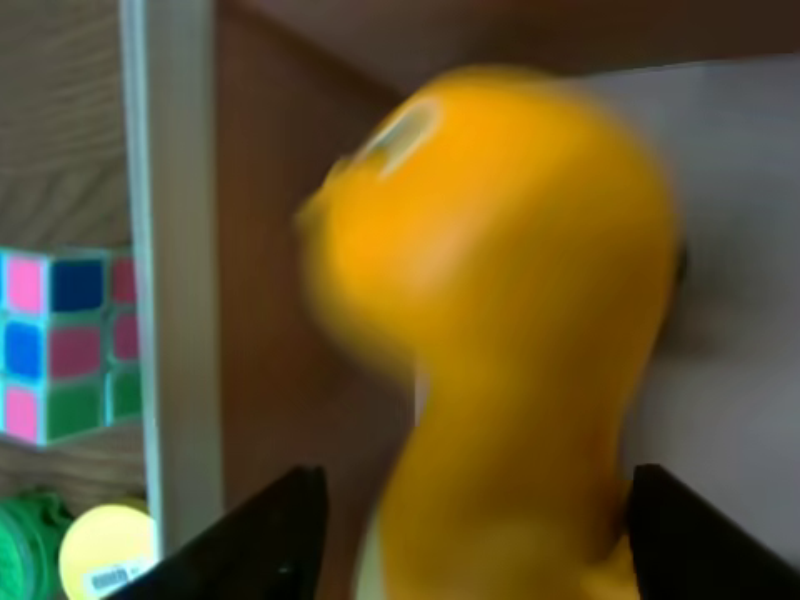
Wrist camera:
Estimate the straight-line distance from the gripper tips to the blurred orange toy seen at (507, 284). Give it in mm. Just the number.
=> 39
